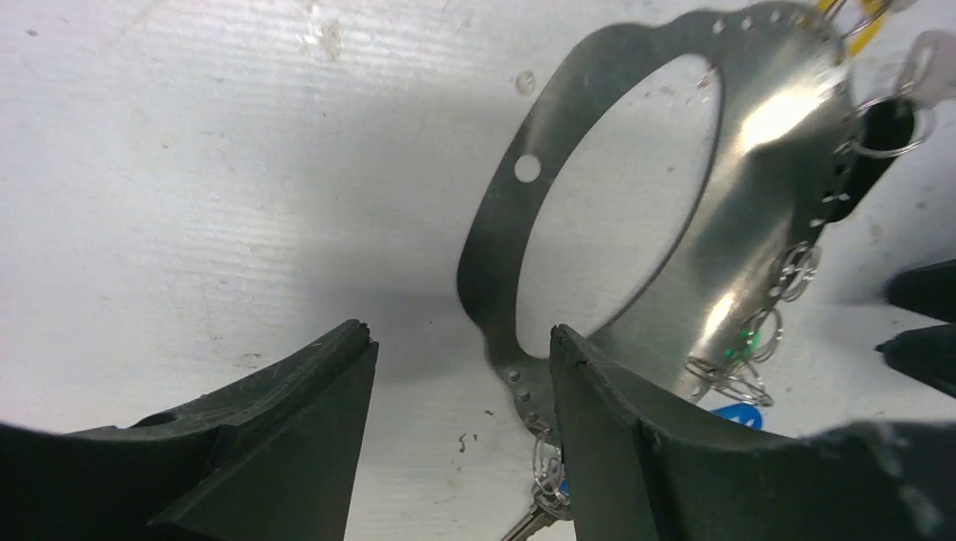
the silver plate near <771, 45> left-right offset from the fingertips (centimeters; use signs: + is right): +10.1
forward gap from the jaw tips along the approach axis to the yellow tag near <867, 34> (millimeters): 86
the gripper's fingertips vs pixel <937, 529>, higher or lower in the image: higher
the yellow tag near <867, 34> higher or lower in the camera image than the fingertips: higher
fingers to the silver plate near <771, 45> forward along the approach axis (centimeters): 7.9
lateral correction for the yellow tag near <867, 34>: right
